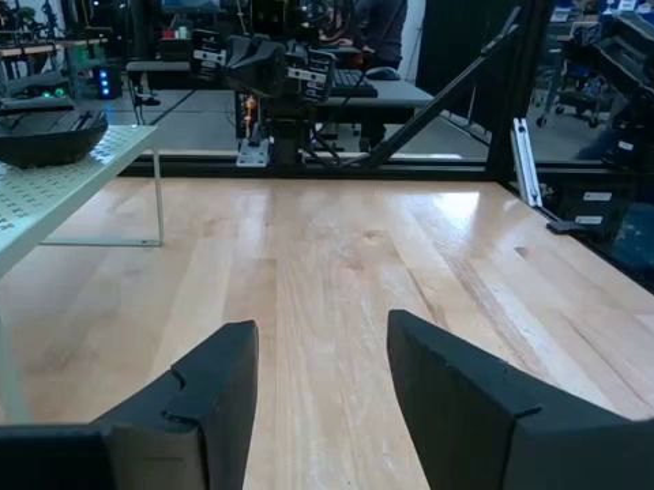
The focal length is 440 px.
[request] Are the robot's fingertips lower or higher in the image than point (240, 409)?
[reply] higher
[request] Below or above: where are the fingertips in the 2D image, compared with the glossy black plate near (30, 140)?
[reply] below
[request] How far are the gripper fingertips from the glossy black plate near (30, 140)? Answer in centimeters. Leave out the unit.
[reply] 27
